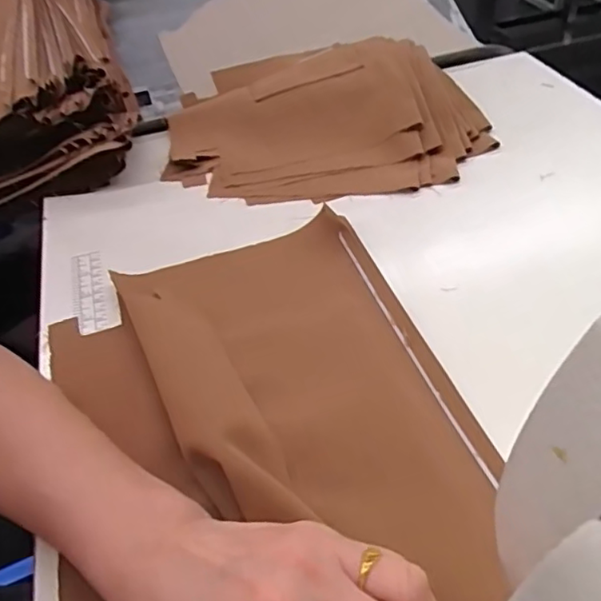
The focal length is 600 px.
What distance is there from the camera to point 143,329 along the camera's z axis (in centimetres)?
39.0

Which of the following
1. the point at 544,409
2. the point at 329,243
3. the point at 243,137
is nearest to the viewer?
the point at 544,409

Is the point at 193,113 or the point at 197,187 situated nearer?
the point at 197,187

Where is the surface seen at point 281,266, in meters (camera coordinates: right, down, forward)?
(-0.014, -0.026, 0.451)

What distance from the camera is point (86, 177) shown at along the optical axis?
539 mm

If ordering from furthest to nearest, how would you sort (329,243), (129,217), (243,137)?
(243,137) > (129,217) > (329,243)

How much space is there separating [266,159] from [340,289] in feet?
0.613

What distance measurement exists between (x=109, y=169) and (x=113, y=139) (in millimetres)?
27

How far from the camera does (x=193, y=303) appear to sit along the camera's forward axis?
419 millimetres

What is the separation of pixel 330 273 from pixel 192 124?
0.860 feet

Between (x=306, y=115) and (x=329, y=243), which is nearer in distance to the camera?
(x=329, y=243)

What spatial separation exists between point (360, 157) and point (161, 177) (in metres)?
0.186

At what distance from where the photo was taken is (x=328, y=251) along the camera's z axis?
17.88 inches

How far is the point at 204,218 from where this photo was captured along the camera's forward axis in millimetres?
507

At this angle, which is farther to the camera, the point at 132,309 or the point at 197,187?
the point at 197,187

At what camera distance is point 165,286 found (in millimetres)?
438

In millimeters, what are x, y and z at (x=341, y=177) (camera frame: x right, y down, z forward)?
(37, -111, 538)

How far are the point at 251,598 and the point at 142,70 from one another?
2.346 ft

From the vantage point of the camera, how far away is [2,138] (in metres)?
0.525

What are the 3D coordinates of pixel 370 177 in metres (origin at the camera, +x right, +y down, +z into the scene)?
(0.063, -0.110, 0.538)

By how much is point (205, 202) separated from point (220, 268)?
9.8cm

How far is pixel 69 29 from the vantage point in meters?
0.685

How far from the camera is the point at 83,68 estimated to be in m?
0.598
